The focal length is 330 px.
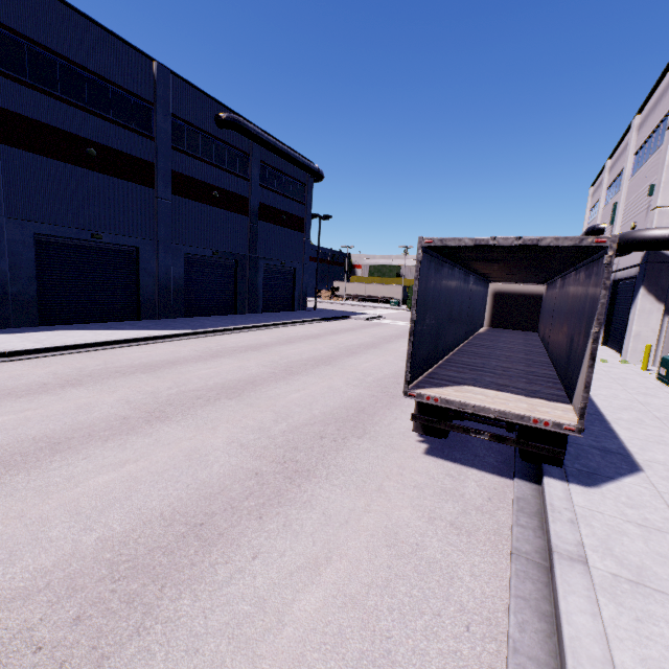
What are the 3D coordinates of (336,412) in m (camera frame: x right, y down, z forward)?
(0.04, 1.96, 8.40)

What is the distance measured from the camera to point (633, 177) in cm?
2080

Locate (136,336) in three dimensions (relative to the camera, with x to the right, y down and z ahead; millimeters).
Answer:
(-9054, 72, 15289)

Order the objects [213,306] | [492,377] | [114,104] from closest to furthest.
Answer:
[492,377], [114,104], [213,306]

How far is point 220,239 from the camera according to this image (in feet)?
82.0

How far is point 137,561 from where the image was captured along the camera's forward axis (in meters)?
3.69

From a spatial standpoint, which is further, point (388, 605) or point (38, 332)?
point (38, 332)

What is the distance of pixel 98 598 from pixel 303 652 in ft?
6.76

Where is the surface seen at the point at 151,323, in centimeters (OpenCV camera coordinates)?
(-1063, -64, 1938)

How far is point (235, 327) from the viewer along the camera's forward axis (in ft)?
65.6

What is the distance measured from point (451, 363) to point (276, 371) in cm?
599

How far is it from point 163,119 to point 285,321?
14.3m

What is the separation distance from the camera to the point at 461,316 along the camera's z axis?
441 inches

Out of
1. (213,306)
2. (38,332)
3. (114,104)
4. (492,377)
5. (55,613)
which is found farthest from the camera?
(213,306)

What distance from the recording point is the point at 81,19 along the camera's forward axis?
16094 millimetres

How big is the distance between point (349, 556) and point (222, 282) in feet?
81.5

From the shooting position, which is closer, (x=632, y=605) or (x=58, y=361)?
(x=632, y=605)

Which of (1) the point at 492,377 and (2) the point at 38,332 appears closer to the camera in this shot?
(1) the point at 492,377

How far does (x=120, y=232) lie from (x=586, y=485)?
22.6 meters

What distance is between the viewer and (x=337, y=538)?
421 cm

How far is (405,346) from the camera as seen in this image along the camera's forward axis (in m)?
18.8

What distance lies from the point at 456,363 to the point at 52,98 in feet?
69.5

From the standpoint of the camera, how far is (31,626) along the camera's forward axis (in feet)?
9.69
